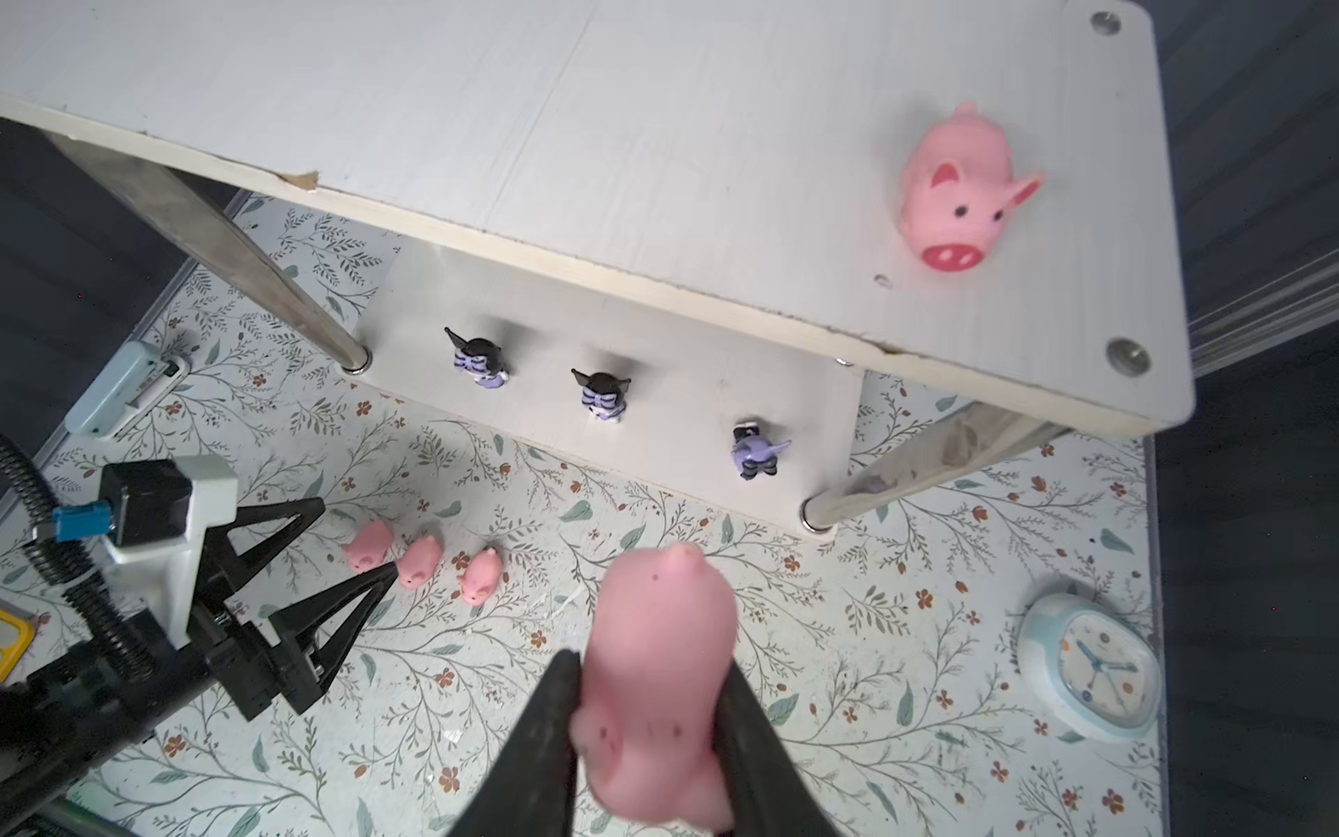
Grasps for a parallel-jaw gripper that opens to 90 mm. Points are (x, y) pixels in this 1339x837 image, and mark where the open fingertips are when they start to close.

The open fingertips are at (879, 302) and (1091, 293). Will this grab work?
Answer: No

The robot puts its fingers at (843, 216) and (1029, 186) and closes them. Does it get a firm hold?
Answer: Yes

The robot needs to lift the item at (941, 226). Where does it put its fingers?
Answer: [[835, 226], [1045, 192]]

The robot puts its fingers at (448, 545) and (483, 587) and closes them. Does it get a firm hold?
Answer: No

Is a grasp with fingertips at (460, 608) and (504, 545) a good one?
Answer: Yes

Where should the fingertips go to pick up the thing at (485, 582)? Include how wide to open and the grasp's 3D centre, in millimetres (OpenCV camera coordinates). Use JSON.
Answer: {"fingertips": [[465, 619], [503, 539]], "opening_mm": 74, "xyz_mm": [-154, 153, 451]}

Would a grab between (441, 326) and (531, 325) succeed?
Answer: No

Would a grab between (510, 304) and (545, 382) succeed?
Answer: No

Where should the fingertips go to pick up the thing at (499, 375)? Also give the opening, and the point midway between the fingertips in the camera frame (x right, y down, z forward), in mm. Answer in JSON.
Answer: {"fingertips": [[471, 396], [491, 331]], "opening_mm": 63, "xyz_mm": [-149, -38, 425]}

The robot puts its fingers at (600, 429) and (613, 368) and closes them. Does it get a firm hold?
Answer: Yes

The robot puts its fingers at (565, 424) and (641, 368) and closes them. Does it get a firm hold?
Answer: Yes

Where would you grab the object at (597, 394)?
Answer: [[596, 367], [609, 431]]

